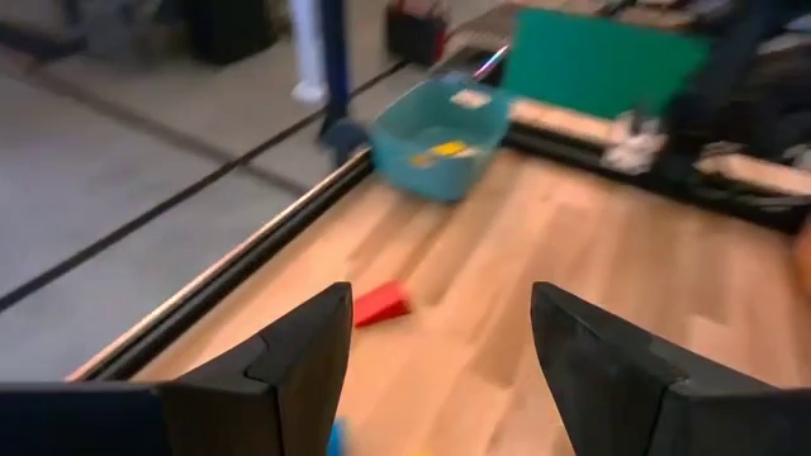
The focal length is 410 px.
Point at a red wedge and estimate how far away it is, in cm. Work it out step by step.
Pixel: (379, 304)
Opposite edges: (375, 289), (384, 320)
Apparent size = sqrt((384 - 375)**2 + (320 - 289)**2) = 32 px
Physical size ~ 3.1 cm
Depth = focal length * physical size / apparent size = 410 * 3.1 / 32 = 39.7 cm
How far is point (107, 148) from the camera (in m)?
2.16
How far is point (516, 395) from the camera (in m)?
0.34
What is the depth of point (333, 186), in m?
0.52
